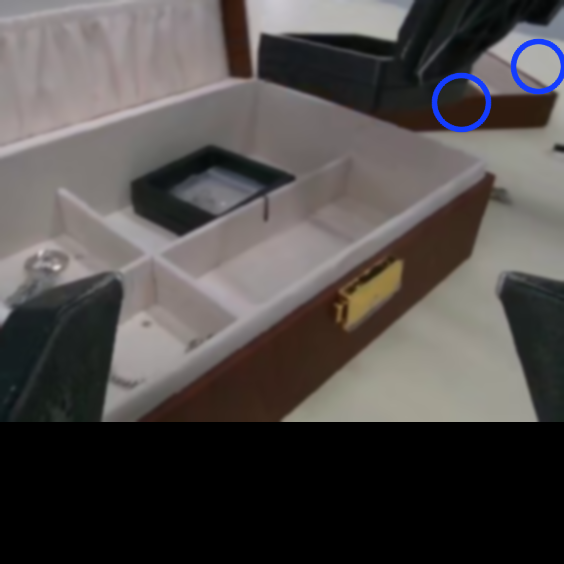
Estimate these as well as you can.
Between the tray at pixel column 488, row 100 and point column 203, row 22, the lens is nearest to point column 203, row 22.
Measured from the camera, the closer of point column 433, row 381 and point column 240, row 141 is point column 433, row 381.
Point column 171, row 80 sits 341 millimetres from the camera.
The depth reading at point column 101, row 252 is 265 millimetres.
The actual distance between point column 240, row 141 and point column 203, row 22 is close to 78 millimetres.
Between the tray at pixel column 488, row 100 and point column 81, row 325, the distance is 423 millimetres.
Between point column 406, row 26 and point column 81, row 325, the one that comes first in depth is point column 81, row 325.
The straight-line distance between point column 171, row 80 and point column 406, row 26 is 174 millimetres.
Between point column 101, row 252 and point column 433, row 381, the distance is 164 millimetres.
